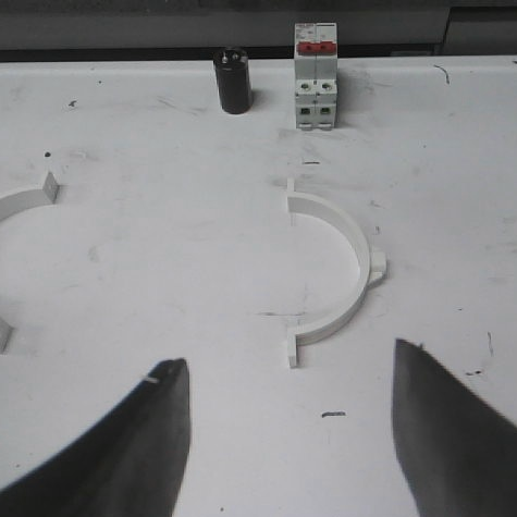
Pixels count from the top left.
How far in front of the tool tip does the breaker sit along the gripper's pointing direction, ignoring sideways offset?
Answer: about 37.5 centimeters
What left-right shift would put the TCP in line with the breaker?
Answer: right: 2.0 centimeters
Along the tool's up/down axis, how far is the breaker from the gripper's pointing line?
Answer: up: 7.7 centimeters
